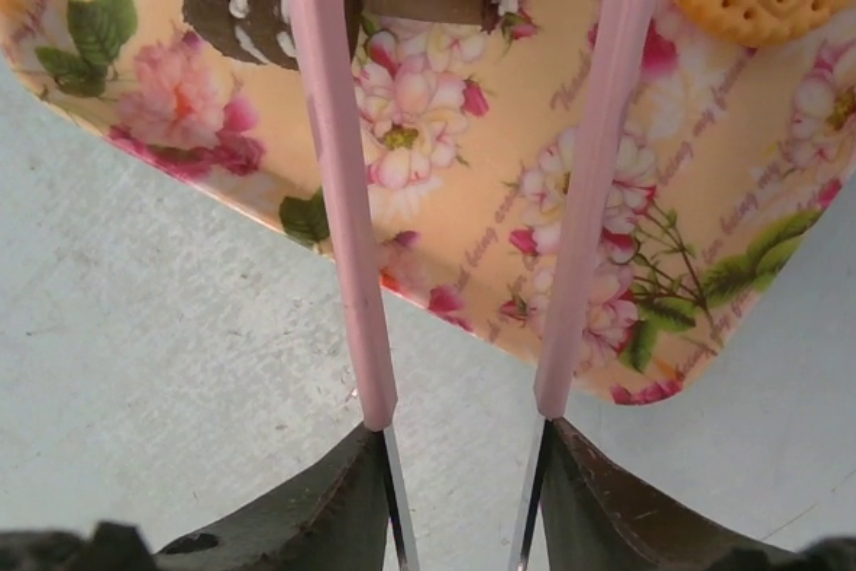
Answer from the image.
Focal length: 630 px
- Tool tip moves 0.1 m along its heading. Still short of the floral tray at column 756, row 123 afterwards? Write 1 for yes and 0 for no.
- 0
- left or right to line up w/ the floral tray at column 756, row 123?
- right
